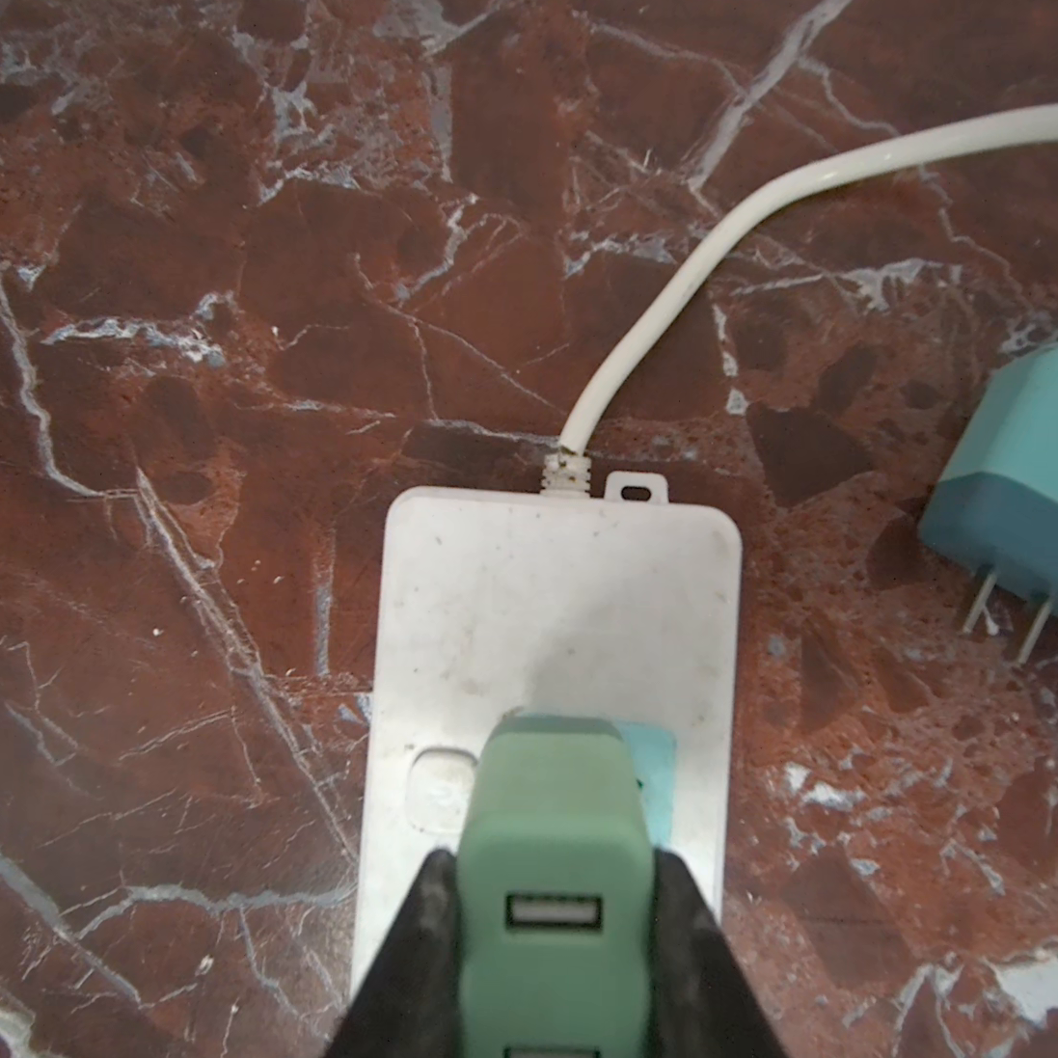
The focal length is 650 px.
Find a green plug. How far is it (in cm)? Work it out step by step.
Location: (553, 844)
Endpoints: (460, 899), (652, 899)
Size in pixels = 652 − 460 = 192 px
Physical size ≈ 2.4 cm
Distance from the camera = focal length × physical size / size in pixels = 650 × 2.4 / 192 = 8.1 cm
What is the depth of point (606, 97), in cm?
17.7
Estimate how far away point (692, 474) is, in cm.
16.9
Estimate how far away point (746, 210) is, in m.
0.167
